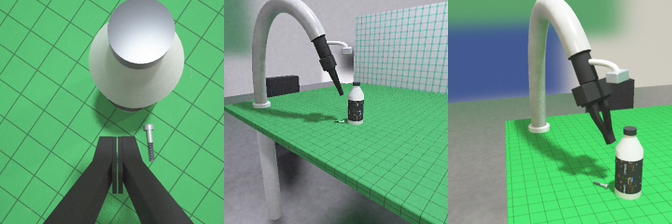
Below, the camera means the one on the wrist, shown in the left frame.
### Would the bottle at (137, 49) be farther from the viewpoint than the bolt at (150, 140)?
No

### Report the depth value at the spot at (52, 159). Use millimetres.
~272 millimetres

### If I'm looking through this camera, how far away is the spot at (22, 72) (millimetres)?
~278 millimetres

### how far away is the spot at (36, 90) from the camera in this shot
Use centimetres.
~27.6 centimetres

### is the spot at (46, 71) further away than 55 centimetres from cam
No

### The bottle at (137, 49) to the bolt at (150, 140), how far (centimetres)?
~17.0 centimetres

